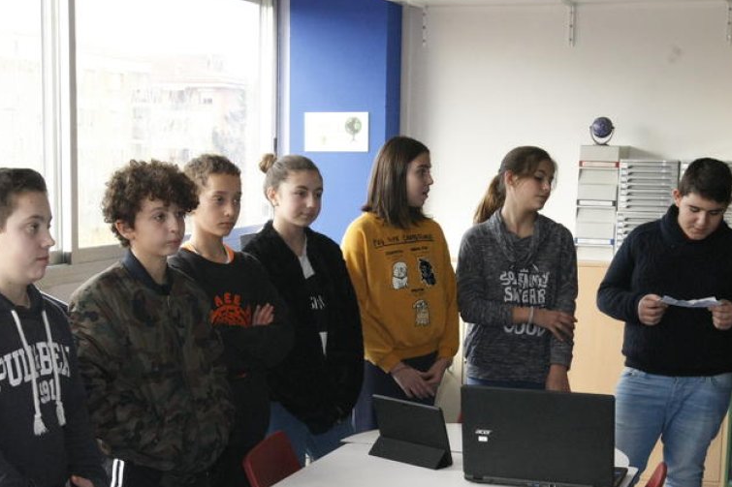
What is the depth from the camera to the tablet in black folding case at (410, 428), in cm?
304.7
